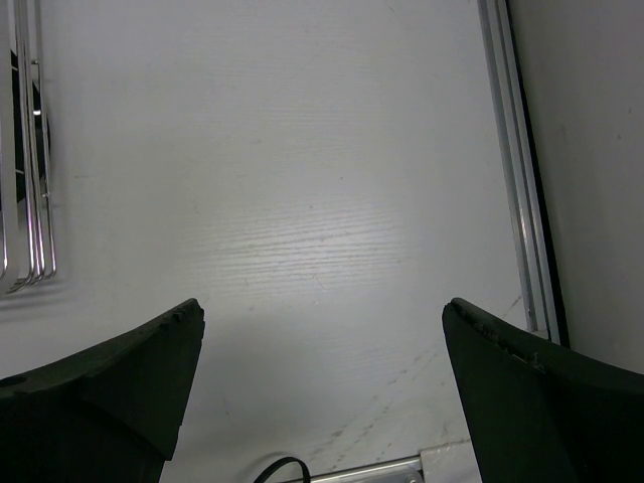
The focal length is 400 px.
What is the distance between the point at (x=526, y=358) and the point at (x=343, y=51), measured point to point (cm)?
36.3 cm
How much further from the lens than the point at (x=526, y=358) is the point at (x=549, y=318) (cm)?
32.0 cm
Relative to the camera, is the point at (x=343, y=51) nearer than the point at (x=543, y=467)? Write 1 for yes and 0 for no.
0
